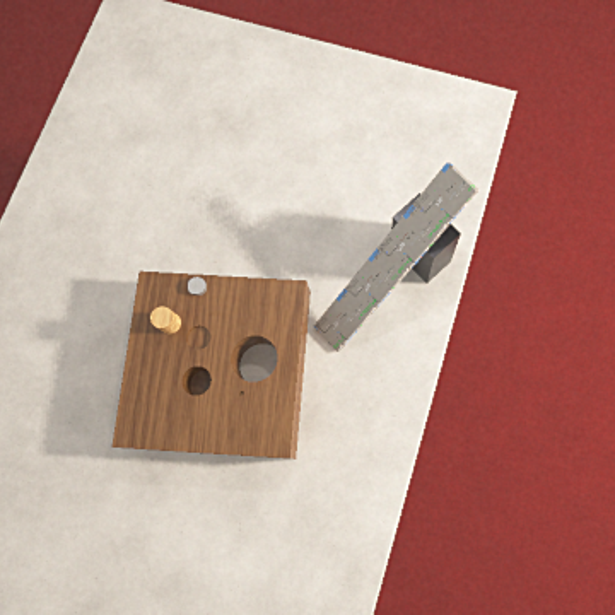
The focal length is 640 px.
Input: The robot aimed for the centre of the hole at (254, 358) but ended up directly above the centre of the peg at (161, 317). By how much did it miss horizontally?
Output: 3.9 inches.
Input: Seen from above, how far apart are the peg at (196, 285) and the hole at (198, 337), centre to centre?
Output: 2.2 inches.
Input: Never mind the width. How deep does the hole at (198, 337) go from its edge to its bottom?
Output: 0.2 inches.
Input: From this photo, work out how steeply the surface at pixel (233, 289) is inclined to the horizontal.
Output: 0°.
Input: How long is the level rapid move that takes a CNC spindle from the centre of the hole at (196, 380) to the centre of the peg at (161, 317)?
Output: 2.7 inches.
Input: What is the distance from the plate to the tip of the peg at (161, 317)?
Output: 1.1 inches.
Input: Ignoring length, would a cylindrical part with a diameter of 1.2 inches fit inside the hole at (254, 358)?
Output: Yes.
